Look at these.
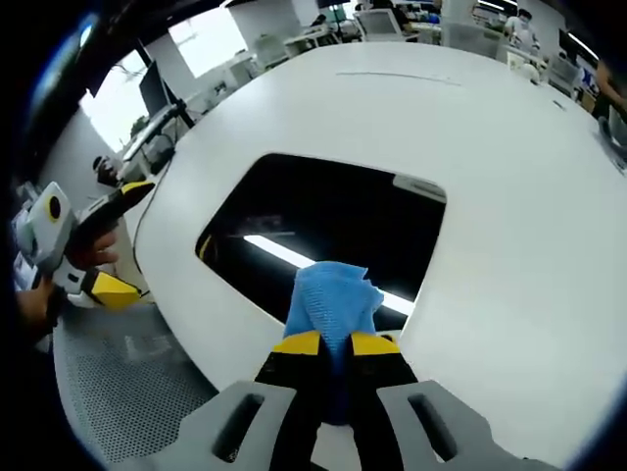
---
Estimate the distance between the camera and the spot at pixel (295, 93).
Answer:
36.4 centimetres
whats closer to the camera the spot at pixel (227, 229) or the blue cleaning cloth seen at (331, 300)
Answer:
the blue cleaning cloth seen at (331, 300)
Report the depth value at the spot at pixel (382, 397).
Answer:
5.0 centimetres
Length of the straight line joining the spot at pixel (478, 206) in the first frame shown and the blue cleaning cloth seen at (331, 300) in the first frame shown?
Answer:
15.2 centimetres
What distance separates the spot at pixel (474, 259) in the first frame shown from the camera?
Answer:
12.8 centimetres
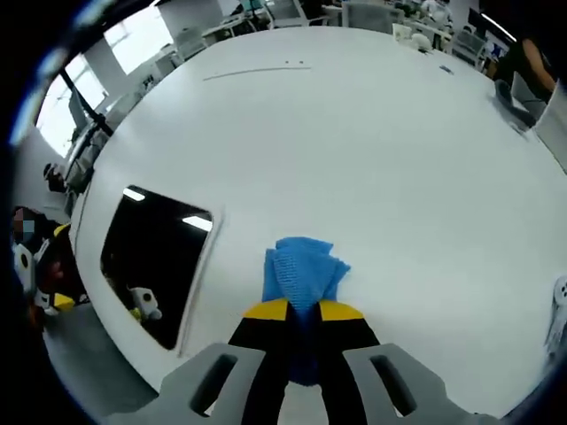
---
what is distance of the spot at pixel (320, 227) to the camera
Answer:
15.5 centimetres
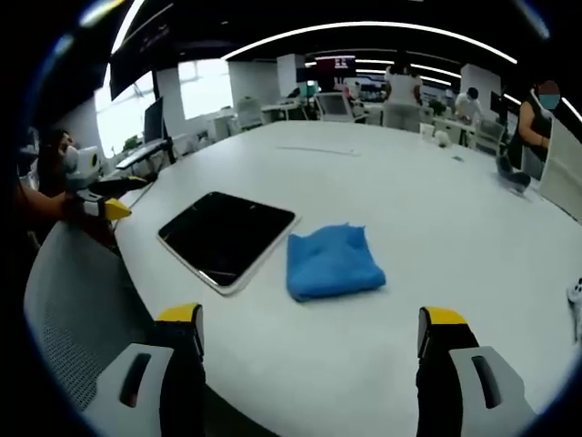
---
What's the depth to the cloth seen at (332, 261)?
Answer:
19.5 centimetres
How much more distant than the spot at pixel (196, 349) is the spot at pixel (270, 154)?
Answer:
50.4 centimetres
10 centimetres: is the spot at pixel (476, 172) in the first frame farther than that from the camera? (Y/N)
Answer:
Y
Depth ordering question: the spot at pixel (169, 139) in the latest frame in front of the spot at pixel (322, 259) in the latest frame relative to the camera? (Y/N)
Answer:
N
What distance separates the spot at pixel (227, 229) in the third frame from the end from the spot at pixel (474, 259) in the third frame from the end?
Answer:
23.2 centimetres
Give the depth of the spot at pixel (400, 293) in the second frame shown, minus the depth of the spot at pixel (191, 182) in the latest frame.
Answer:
-34.1 centimetres
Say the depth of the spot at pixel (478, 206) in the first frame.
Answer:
14.6 centimetres
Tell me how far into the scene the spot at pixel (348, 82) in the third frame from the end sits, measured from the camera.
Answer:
33.3 centimetres
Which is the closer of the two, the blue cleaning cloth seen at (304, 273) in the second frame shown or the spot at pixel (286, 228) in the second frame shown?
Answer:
the blue cleaning cloth seen at (304, 273) in the second frame shown
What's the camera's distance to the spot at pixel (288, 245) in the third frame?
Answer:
23.2 centimetres
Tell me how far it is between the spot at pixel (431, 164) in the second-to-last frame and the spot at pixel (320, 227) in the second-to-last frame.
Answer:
15.0 centimetres
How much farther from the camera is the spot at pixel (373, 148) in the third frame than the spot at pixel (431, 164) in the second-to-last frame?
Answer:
40.1 centimetres
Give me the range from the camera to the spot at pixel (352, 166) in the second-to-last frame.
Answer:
17.4 centimetres
